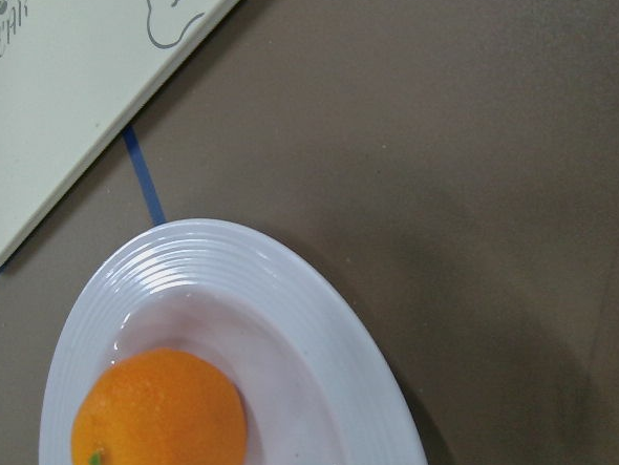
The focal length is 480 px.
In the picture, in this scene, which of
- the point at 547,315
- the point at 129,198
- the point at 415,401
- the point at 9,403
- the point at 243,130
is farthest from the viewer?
the point at 9,403

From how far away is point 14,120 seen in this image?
36.7 cm

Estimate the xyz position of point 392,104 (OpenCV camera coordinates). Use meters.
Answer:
(0.032, -0.050, 0.188)

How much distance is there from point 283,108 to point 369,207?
0.065 meters

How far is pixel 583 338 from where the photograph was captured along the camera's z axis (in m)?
0.144

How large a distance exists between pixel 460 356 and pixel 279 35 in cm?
15.9

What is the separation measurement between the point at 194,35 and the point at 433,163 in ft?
0.491

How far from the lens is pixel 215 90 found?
244mm

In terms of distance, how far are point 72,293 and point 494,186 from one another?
0.258 m

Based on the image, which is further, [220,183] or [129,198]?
[129,198]

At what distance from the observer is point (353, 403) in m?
0.160

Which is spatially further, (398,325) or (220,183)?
(220,183)

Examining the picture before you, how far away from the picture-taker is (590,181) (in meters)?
0.147

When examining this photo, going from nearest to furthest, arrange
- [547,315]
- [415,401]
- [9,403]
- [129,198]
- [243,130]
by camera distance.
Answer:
[547,315], [415,401], [243,130], [129,198], [9,403]

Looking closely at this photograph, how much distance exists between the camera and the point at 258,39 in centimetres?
23.0

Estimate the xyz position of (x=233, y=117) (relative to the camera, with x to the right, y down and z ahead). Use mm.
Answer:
(-37, -56, 236)

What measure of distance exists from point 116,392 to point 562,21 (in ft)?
0.663

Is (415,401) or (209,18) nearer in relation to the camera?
(415,401)

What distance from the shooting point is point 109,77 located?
0.968ft

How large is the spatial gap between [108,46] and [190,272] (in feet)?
0.582

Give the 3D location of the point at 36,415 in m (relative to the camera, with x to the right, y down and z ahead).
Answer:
(-0.178, 0.119, 0.315)

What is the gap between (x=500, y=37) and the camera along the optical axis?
16.6 cm

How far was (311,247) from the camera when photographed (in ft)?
0.667
